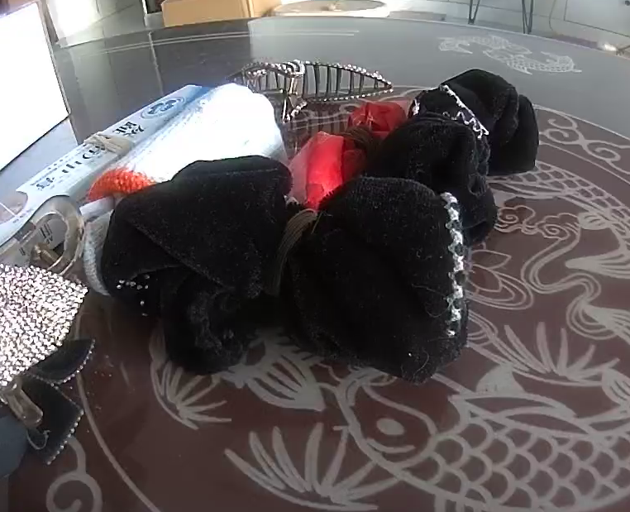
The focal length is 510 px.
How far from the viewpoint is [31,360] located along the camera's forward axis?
9.5 centimetres

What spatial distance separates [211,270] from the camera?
0.134 m

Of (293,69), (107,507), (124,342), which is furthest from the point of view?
(293,69)

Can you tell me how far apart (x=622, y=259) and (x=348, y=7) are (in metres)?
2.705

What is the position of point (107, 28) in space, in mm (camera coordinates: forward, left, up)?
(3332, 1552, 1767)

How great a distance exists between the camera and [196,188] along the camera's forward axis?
0.464 feet

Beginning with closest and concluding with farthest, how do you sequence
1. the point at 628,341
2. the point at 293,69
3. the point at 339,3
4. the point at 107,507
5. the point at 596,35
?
the point at 107,507 < the point at 628,341 < the point at 293,69 < the point at 596,35 < the point at 339,3

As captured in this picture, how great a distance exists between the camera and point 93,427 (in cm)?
14.0

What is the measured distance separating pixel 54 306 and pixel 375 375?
89 millimetres

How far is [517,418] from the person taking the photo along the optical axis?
0.126 metres

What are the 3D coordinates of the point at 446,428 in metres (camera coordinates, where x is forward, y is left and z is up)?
(0.127, -0.035, -0.045)

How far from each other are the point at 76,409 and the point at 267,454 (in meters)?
0.059

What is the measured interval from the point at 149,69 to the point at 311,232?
0.364 metres

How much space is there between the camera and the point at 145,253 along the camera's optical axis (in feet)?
0.454

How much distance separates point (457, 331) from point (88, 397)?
0.380ft

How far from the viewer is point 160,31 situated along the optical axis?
55.8 cm

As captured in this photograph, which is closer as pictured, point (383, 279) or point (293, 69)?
point (383, 279)

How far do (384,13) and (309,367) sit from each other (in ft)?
8.686

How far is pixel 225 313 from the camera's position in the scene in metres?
0.147

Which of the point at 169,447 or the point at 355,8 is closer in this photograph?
the point at 169,447

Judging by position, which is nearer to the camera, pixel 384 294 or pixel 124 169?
pixel 384 294

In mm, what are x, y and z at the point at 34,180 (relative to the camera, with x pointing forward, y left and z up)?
(239, 147, 48)

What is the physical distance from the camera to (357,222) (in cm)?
13.1
